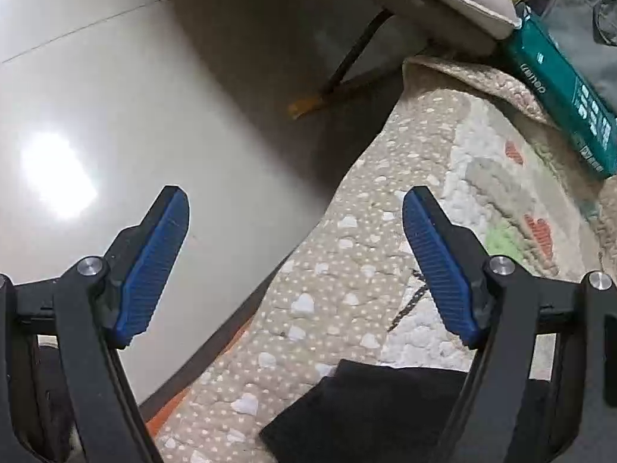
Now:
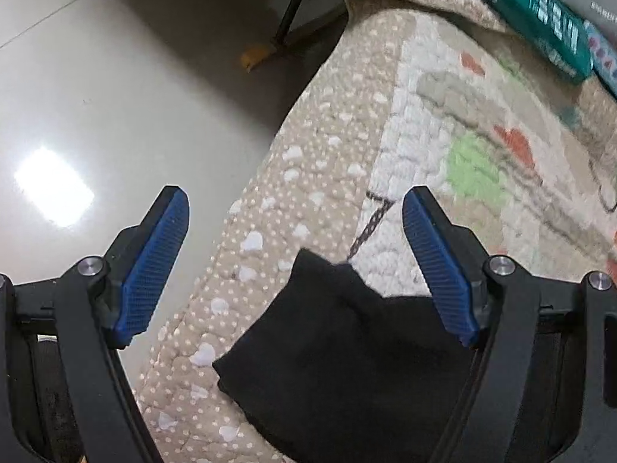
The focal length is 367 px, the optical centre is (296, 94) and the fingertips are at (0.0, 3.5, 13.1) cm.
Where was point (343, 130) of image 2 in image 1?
[397, 207]
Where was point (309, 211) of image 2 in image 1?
[360, 282]
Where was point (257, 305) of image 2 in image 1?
[303, 364]
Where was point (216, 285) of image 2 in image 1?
[265, 340]
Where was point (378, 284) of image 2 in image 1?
[412, 355]
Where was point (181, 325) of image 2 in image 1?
[226, 373]
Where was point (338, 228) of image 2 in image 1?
[384, 301]
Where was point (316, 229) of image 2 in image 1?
[364, 300]
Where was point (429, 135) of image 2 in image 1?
[471, 221]
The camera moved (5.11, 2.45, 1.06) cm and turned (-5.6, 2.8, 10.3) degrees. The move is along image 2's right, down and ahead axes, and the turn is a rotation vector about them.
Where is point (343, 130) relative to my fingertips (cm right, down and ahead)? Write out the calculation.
Match in image 1: (397, 207)
Lens distortion: too large to triangulate
Depth by eye ≈ 32.7 cm
Right of the camera = (x − centre x) × depth / focal length = (343 − 296) × 32.7 / 367 = 4.2 cm
Down from the camera = (y − centre y) × depth / focal length = (130 − 94) × 32.7 / 367 = 3.2 cm
From the fingertips = (right, down, depth) − fingertips = (4.2, 3.2, 32.7) − (0.0, 3.5, 13.1) = (4.2, -0.3, 19.6) cm
Is that point where the fingertips would close? no
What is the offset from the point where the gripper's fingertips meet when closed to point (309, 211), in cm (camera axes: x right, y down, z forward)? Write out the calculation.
Match in image 1: (360, 282)
Lens distortion: too large to triangulate
Depth by eye ≈ 26.6 cm
Right of the camera ≈ 0.9 cm
Down from the camera ≈ 8.8 cm
From the fingertips = (right, down, depth) − fingertips = (0.9, 8.8, 26.6) − (0.0, 3.5, 13.1) = (0.9, 5.3, 13.5) cm
Is that point where the fingertips would close? no
